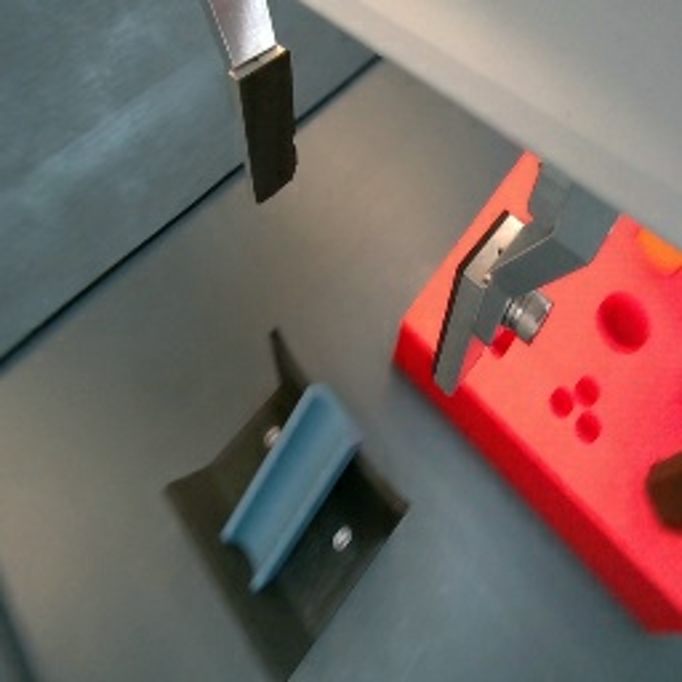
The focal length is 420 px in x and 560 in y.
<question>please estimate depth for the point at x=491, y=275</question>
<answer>10.3 cm</answer>
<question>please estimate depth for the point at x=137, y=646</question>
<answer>27.6 cm</answer>
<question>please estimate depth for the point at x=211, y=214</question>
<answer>39.9 cm</answer>
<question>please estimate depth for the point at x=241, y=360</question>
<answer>34.7 cm</answer>
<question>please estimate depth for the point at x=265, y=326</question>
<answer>35.9 cm</answer>
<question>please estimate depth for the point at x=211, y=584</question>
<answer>28.9 cm</answer>
